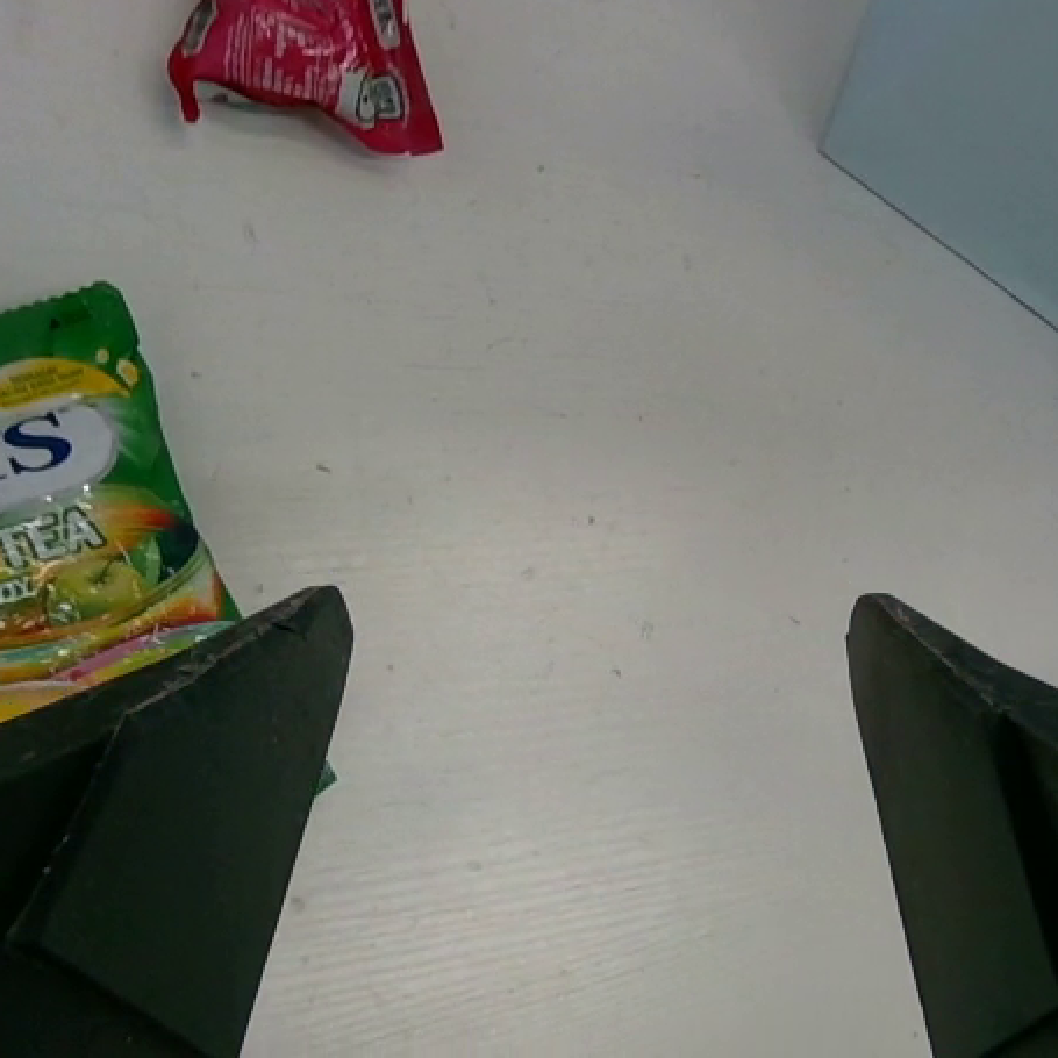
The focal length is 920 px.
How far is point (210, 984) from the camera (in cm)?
10.3
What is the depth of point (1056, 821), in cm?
7.7
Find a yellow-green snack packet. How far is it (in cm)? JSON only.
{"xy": [56, 570], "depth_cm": 22.6}
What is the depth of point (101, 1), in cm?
29.1
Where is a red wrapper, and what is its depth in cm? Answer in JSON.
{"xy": [296, 24], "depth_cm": 28.3}
